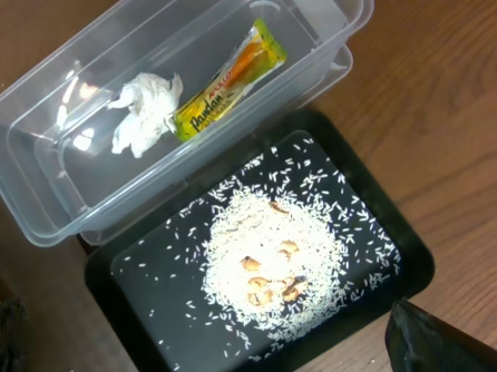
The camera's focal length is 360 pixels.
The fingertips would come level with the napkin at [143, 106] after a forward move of 28.9 centimetres.
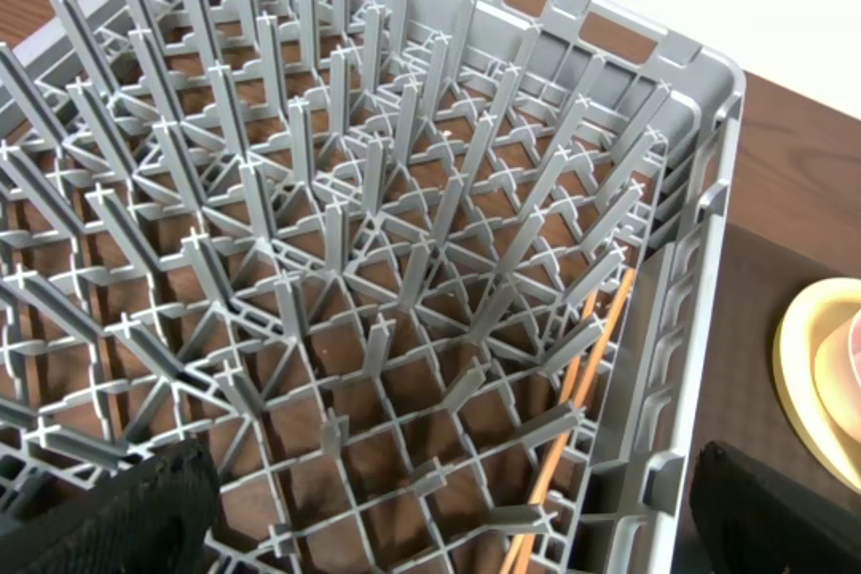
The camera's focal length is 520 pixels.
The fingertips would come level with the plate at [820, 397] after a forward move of 23.6 centimetres.
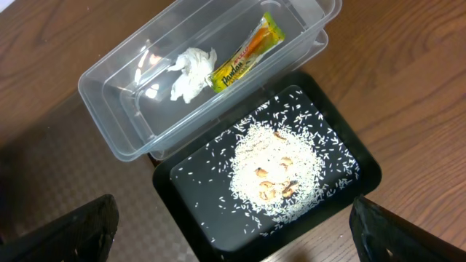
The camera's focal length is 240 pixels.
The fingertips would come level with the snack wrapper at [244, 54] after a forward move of 28.8 centimetres.
